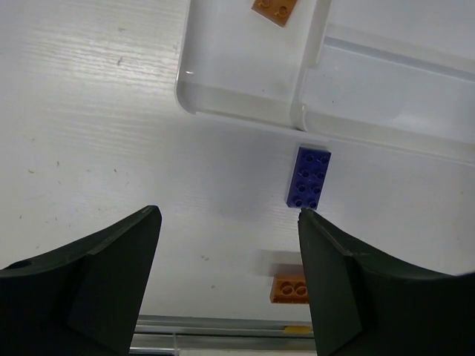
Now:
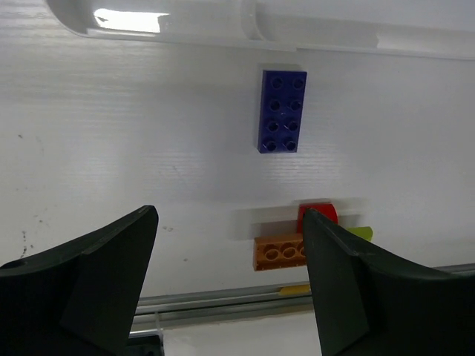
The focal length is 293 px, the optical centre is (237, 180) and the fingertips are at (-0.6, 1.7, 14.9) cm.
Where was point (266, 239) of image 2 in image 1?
[283, 276]
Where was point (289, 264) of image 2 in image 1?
[299, 301]
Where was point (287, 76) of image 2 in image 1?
[317, 154]
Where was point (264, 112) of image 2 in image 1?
[296, 177]
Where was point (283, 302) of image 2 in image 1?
[286, 339]
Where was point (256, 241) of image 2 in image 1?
[275, 277]
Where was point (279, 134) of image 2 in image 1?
[305, 195]
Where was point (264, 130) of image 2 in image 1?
[294, 190]
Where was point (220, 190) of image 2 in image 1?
[251, 231]
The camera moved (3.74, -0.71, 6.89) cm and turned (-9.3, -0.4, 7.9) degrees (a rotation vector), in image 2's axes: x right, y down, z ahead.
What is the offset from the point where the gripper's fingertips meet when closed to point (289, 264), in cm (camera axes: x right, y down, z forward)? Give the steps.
In image 1: (299, 301)
Lens distortion: small
Without the rotation = (299, 301) rotated by (9.3, 0.4, -7.9) degrees = (310, 240)
Disparity in y = 240 - 264 = -24 px
Pixels from centre = 240 - 180 = 60 px
Depth = (focal length × move down - pixels from centre × move ahead) / disparity = (293 × (-0.71) - 60 × 6.89) / (-24) = (-208.03 - 413.4) / (-24) = -621.43 / (-24) = 25.9 cm
Right of the camera = (x - centre x) × depth / focal length = (289 - 237) × 25.9 / 293 = 4.6 cm
Down from the camera = (y - centre y) × depth / focal length = (264 - 180) × 25.9 / 293 = 7.4 cm
Offset = (right, down, depth) - fingertips = (4.6, 7.4, 25.9) - (-0.6, 1.7, 14.9) = (5.2, 5.7, 11.0) cm
Would closing now pinch that exact spot? no
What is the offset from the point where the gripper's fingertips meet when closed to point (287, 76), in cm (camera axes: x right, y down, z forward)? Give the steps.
In image 1: (317, 154)
Lens distortion: small
Without the rotation = (317, 154) rotated by (9.3, 0.4, -7.9) degrees = (314, 94)
Disparity in x = 314 - 287 = 27 px
Pixels from centre = 314 - 237 = 77 px
Depth = (focal length × move right - pixels from centre × move ahead) / disparity = (293 × 3.74 - 77 × 6.89) / 27 = (1095.82 - 530.53) / 27 = 565.29 / 27 = 20.9 cm
Right of the camera = (x - centre x) × depth / focal length = (287 - 237) × 20.9 / 293 = 3.6 cm
Down from the camera = (y - centre y) × depth / focal length = (76 - 180) × 20.9 / 293 = -7.4 cm
Offset = (right, down, depth) - fingertips = (3.6, -7.4, 20.9) - (-0.6, 1.7, 14.9) = (4.2, -9.1, 6.0) cm
Would closing now pinch that exact spot? no
